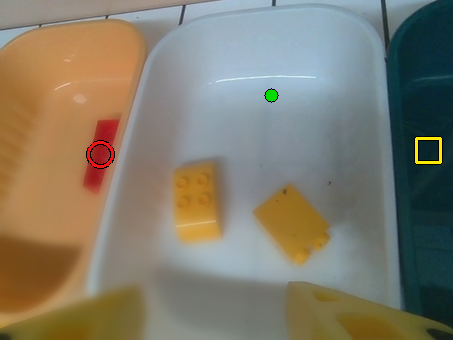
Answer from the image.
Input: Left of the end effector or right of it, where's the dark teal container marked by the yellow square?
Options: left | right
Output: right
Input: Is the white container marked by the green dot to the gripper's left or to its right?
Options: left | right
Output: right
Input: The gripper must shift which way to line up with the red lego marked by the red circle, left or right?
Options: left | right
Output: left
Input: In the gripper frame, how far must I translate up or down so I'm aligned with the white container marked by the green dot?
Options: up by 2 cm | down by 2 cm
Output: up by 2 cm
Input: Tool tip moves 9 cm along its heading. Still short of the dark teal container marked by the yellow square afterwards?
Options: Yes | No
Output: Yes
